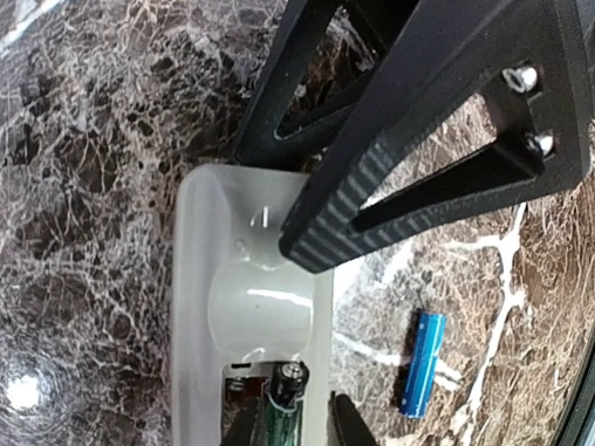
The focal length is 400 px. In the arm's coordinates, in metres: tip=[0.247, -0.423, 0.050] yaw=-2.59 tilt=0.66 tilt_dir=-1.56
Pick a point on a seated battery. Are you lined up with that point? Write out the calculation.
Seated battery: at (285, 402)
Spot straight below the gripper: (293, 407)
Offset right in the image ≈ -0.002 m
Offset up in the image ≈ 0.001 m
Image right, in the arm's axes = (cos(yaw), sin(yaw)) = (cos(-2.59), sin(-2.59)) = (-0.852, -0.524)
Image up, in the arm's axes = (-sin(yaw), cos(yaw)) = (0.524, -0.852)
Move = offset right × image right + offset up × image up = -0.002 × (-0.852, -0.524) + 0.001 × (0.524, -0.852) = (0.002, 0.000) m
Goal = tip + move = (0.247, -0.423) + (0.002, 0.000) = (0.249, -0.423) m
Length of the move = √(0.002² + 0.000²) = 0.002 m
Lined up (within 0.02 m)? 0.002 < 0.02, so yes
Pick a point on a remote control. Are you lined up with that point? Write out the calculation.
Remote control: at (258, 316)
Spot straight below the gripper: (293, 407)
Offset right in the image ≈ -0.008 m
Offset up in the image ≈ 0.025 m
Image right, in the arm's axes = (cos(yaw), sin(yaw)) = (cos(-2.59), sin(-2.59)) = (-0.852, -0.524)
Image up, in the arm's axes = (-sin(yaw), cos(yaw)) = (0.524, -0.852)
Move = offset right × image right + offset up × image up = -0.008 × (-0.852, -0.524) + 0.025 × (0.524, -0.852) = (0.020, -0.017) m
Goal = tip + move = (0.247, -0.423) + (0.020, -0.017) = (0.267, -0.440) m
Length of the move = √(0.020² + (-0.017)²) = 0.026 m
Lined up (within 0.02 m)? 0.026 ≥ 0.02, so no
